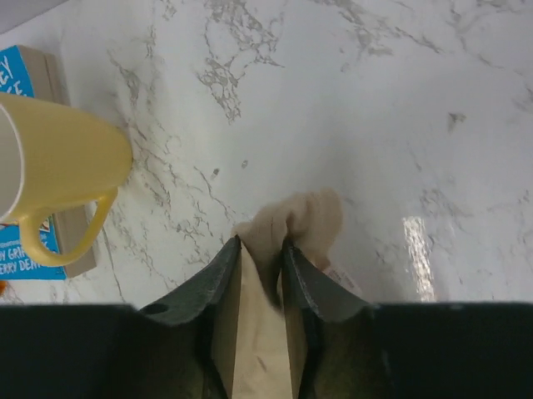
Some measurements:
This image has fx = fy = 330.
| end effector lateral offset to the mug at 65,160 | Left 12.3 cm |
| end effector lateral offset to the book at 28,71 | Left 19.2 cm |
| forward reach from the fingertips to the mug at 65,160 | 7.1 cm |
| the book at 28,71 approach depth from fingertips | 17.4 cm |
